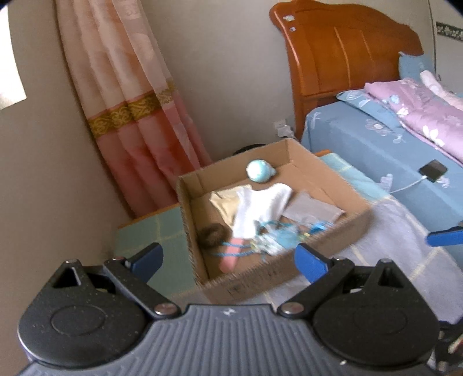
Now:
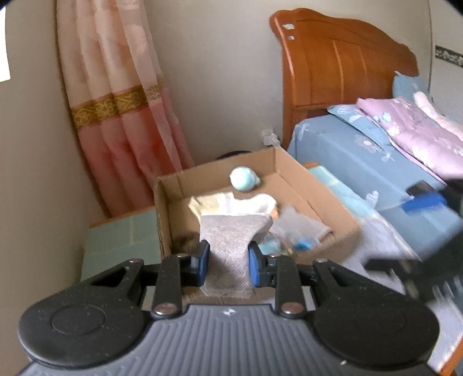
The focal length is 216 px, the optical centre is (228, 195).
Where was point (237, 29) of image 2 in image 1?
[238, 25]
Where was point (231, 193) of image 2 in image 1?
[249, 185]
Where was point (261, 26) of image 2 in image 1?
[262, 20]
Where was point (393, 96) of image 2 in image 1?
[399, 77]
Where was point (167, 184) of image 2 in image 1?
[188, 182]
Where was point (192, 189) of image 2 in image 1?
[212, 184]
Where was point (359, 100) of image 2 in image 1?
[366, 84]
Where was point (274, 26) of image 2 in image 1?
[275, 19]
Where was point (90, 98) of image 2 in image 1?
[105, 108]
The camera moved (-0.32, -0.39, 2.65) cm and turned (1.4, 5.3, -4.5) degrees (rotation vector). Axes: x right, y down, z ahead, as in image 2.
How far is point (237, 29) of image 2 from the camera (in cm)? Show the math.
In image 1: (238, 25)
Lens distortion: too large to triangulate
Depth ≈ 83.9 cm
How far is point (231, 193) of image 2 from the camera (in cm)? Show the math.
In image 1: (249, 185)
Lens distortion: small
Without the rotation = (249, 185) rotated by (-1.4, -5.3, 4.5) degrees = (229, 191)
Parallax in x = 229 - 231 = -2 px, too small to triangulate
Depth ≈ 42.2 cm
